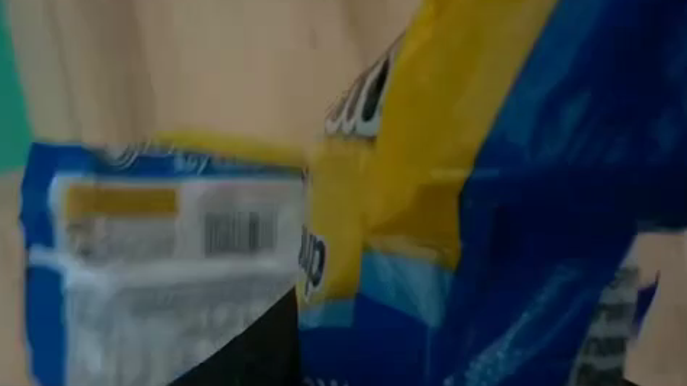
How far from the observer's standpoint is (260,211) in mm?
203

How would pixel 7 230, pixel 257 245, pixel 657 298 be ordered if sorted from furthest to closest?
1. pixel 7 230
2. pixel 657 298
3. pixel 257 245

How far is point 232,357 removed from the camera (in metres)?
0.066

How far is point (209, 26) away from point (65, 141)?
0.343ft

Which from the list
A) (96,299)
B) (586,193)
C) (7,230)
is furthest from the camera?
(7,230)

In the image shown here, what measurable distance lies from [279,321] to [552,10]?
0.061 metres

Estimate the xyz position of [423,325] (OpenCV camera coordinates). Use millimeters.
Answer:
(9, 15, 51)

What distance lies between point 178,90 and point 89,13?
0.215 feet

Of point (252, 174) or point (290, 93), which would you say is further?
point (290, 93)

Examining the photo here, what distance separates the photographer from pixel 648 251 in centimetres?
23.2

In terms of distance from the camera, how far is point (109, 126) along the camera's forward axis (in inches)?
10.22

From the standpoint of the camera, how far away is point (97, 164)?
6.99 inches

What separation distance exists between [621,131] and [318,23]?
0.720 feet

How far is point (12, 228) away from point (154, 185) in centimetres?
14.9

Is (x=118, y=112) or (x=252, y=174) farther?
(x=118, y=112)

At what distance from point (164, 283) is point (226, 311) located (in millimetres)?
27

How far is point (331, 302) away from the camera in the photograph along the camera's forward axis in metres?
0.062

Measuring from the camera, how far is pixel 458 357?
0.163ft

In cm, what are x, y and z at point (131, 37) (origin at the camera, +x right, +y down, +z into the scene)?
(-11.4, -8.3, 25.5)

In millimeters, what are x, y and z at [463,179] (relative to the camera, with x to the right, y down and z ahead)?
(12, -1, 48)

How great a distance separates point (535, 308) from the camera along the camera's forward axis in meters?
0.046

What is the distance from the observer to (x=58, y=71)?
0.261 metres

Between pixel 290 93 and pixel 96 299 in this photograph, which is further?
pixel 290 93
